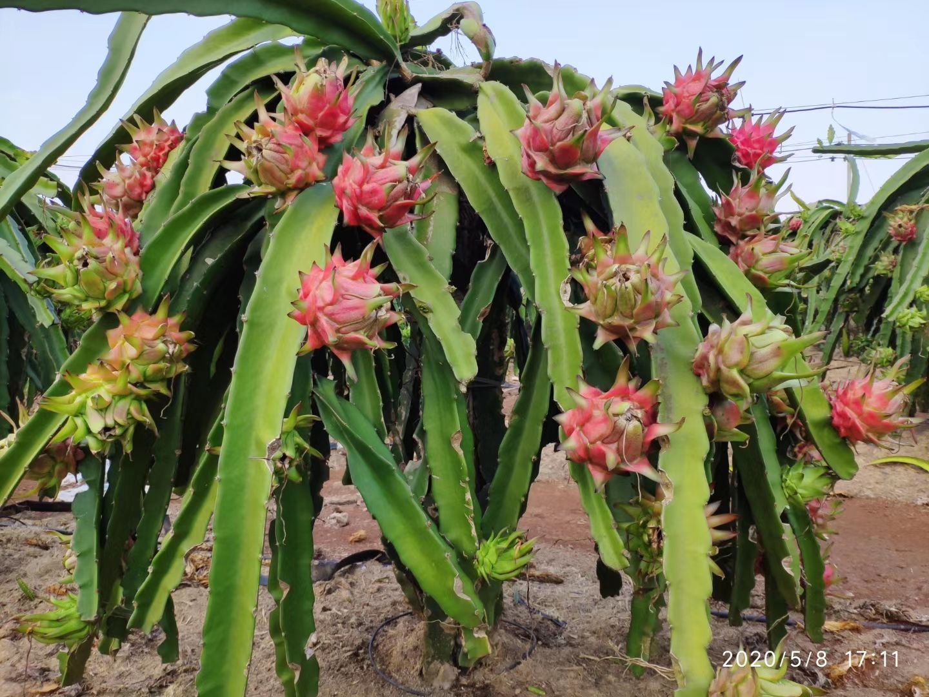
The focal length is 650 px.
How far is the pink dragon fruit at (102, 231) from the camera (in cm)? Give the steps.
Edge pixels: (85, 215), (139, 239)
Real size ≈ 8.7 cm
Size in the image = √((139 - 85)² + (239 - 215)²) = 59 px
Depth = focal length · real size / size in the image = 650 · 8.7 / 59 = 95.8 cm
